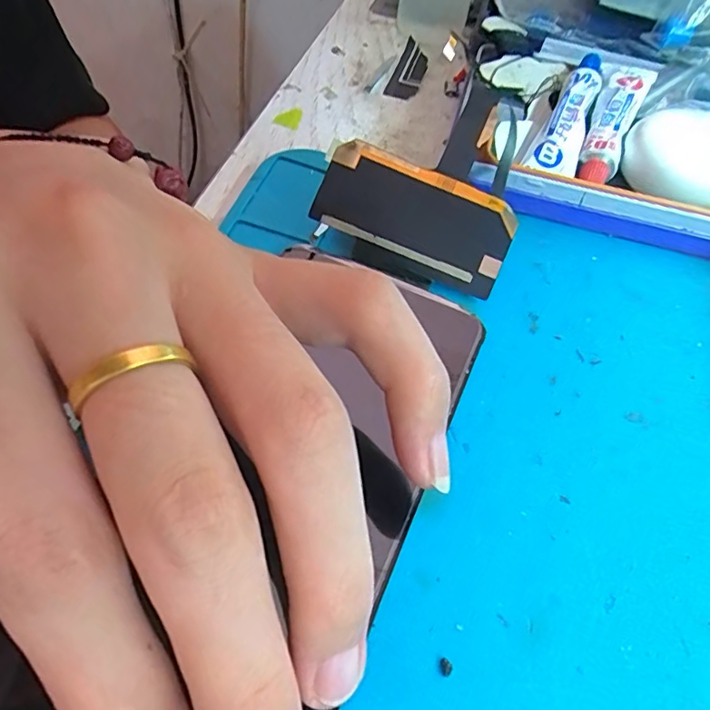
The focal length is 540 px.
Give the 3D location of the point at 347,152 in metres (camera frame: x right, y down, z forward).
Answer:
(-0.003, -0.067, 0.178)

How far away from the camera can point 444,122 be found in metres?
0.241

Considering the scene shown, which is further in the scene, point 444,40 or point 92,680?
point 444,40

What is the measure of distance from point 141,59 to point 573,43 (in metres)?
0.607

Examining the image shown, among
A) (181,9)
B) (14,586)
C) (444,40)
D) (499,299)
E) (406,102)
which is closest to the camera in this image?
(14,586)

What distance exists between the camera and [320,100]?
0.245m

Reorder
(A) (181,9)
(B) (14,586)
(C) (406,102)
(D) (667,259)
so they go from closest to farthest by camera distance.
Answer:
(B) (14,586)
(D) (667,259)
(C) (406,102)
(A) (181,9)

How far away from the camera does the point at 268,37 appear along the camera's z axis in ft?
2.082

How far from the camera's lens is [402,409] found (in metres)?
0.113

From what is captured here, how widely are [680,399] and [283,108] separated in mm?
194

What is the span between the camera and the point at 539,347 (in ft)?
0.557

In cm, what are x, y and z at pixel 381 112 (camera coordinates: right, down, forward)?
(1.2, -11.1, 24.6)

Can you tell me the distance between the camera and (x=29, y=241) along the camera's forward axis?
0.090 metres

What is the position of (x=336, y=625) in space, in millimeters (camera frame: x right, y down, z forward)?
(-3, 48, 96)

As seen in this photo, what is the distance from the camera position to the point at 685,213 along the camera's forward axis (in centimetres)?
19.0

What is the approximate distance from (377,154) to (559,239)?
2.98 inches

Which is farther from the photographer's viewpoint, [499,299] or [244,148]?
[244,148]

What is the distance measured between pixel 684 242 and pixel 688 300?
25mm

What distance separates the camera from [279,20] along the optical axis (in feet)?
2.022

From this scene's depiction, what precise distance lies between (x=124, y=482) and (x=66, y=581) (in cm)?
1.8

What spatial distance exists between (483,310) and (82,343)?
0.122 m

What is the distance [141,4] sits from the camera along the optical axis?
630 millimetres

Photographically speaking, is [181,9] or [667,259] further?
[181,9]
